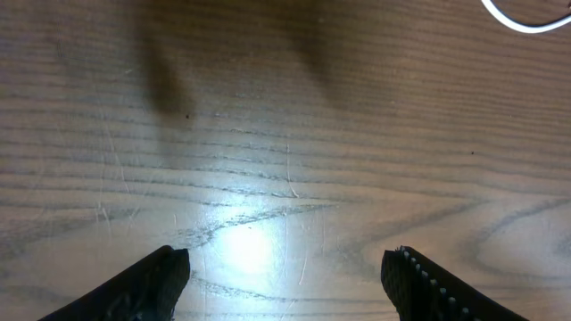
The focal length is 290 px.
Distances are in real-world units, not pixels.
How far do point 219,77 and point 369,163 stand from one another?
0.095 metres

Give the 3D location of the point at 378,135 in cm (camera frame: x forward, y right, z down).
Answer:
(16.3, 5.1, -1.4)

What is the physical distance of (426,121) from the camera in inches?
6.55

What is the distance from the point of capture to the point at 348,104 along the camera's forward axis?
0.153 metres

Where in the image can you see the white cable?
[528,29]

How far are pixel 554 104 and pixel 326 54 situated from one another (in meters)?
0.156

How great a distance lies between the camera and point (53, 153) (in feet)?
0.429

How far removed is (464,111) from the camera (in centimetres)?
16.9

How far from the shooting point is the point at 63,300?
15.8 cm

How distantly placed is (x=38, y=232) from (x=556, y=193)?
0.329m

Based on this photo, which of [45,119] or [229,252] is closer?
[45,119]

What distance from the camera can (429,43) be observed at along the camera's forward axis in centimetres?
15.0

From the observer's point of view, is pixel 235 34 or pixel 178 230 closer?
pixel 235 34

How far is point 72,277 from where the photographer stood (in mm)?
154

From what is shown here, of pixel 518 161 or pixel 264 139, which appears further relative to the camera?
pixel 518 161

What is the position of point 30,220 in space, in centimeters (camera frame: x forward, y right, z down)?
(13.9, -12.5, 2.9)

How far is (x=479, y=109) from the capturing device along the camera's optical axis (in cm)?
17.1

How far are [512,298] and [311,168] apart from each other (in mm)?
229
